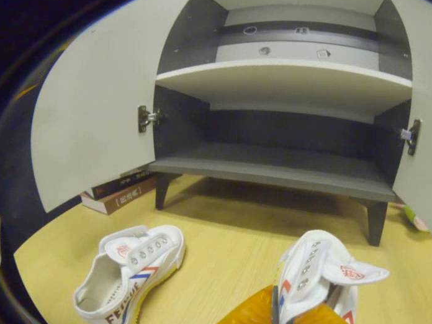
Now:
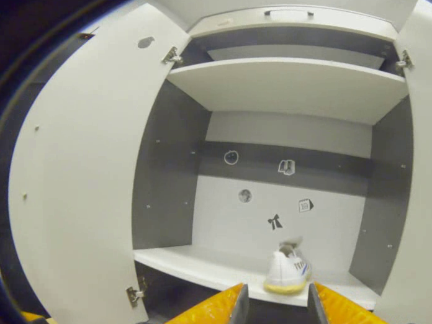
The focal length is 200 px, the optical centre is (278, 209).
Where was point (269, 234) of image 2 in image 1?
hidden
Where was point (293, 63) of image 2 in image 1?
out of view
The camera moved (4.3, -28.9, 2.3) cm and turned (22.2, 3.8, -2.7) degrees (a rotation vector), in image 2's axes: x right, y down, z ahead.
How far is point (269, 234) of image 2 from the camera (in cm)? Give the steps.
In image 1: hidden, so can't triangulate
Depth ≈ 55.8 cm
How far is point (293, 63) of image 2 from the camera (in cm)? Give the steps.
In image 1: out of view, so can't triangulate
Depth ≈ 26.8 cm
